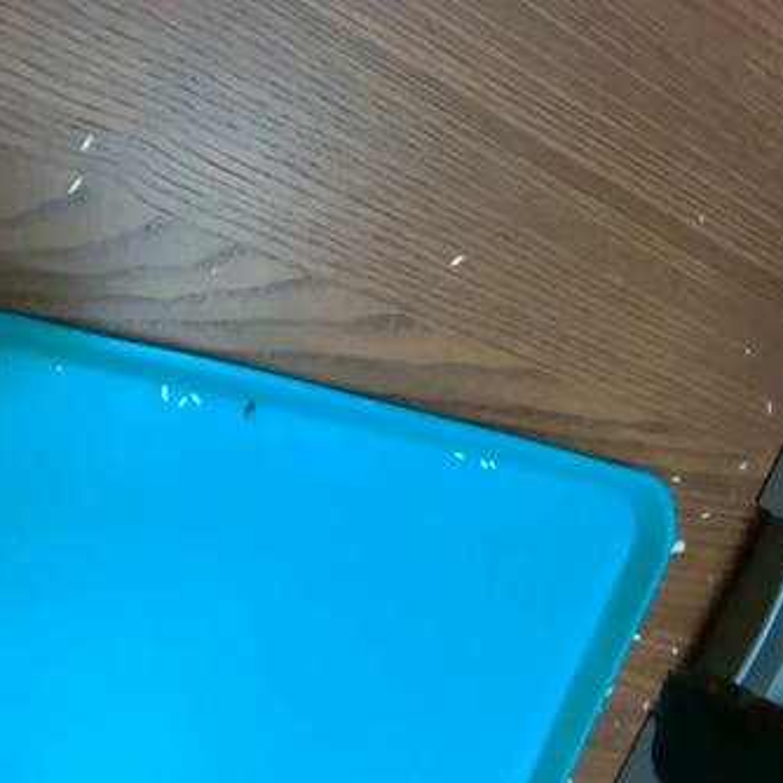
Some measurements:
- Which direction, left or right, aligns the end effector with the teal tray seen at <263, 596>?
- Left
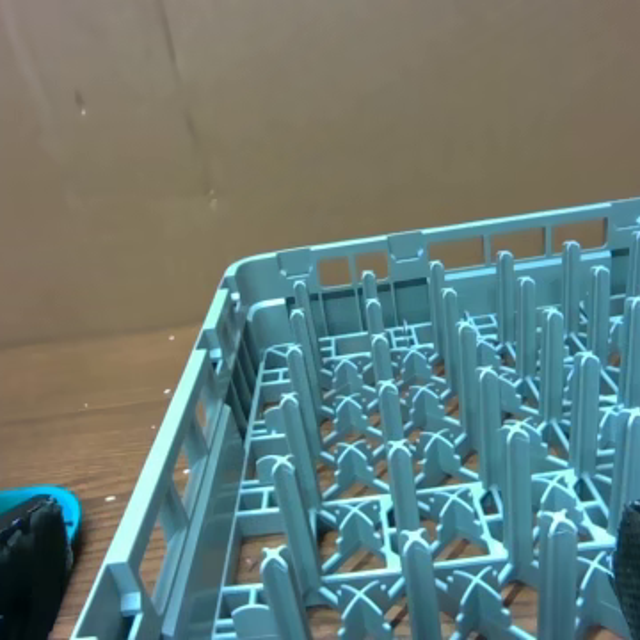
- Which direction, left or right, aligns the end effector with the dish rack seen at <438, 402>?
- Right
